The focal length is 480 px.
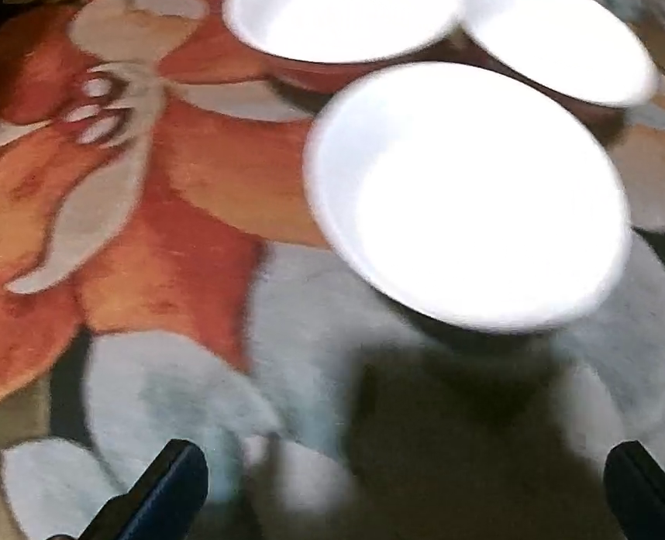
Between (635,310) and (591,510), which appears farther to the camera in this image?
(635,310)

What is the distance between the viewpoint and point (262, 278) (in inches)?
7.53

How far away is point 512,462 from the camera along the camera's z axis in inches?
6.33

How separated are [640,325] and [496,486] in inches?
4.02

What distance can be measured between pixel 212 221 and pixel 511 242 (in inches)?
4.90

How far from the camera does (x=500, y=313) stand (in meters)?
0.136

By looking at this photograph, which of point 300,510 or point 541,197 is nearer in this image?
point 300,510

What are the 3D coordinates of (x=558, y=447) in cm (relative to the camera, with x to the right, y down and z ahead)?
(8.7, 7.0, 16.3)

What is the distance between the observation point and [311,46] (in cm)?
23.2

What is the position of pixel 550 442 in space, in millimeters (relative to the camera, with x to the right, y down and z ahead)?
(84, 67, 164)

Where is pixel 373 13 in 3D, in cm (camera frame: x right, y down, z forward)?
(1.7, -13.8, 22.9)

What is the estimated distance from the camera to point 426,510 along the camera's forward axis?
6.07 inches

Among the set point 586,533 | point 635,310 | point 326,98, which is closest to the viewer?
point 586,533

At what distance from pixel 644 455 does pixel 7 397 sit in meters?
0.228

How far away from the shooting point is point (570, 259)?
0.507ft

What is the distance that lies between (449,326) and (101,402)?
0.143m

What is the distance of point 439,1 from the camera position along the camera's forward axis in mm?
206

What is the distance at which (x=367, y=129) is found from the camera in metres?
0.177

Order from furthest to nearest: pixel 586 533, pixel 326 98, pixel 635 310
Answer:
pixel 326 98 > pixel 635 310 > pixel 586 533

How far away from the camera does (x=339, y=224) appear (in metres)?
0.153

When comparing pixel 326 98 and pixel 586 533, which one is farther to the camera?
pixel 326 98

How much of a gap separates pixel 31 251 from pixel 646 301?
0.293m

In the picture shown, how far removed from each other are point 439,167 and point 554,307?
0.080 m
